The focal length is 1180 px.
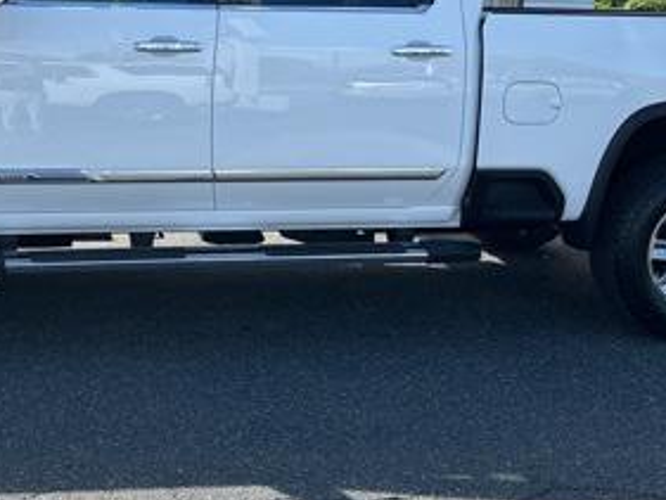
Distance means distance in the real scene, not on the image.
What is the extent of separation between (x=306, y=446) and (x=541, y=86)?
6.82 ft

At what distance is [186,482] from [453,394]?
140cm

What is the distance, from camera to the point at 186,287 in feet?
21.0

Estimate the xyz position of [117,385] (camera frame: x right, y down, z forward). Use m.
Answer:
(-0.88, 0.55, 4.85)

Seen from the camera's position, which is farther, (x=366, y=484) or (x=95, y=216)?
(x=95, y=216)

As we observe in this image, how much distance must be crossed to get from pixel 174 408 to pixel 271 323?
4.19 feet

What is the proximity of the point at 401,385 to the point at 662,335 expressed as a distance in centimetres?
150

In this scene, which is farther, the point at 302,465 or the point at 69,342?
the point at 69,342

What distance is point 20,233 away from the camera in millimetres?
5034

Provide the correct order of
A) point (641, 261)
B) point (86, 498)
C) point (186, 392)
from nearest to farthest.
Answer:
point (86, 498)
point (186, 392)
point (641, 261)

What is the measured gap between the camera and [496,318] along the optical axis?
20.2 feet

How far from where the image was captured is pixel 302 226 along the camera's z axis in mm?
5370

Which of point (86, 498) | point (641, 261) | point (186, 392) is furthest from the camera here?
point (641, 261)

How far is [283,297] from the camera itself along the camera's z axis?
6325 millimetres

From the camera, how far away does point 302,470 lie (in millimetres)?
4128

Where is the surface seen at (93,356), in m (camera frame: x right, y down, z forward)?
(-1.05, 0.47, 5.18)

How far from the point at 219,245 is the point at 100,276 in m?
0.83

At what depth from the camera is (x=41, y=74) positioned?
4782mm

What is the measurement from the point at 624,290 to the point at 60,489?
117 inches

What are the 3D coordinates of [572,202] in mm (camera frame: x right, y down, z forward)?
(1112, -226, 5612)

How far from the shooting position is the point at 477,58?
5.33 metres

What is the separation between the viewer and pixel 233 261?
517 centimetres
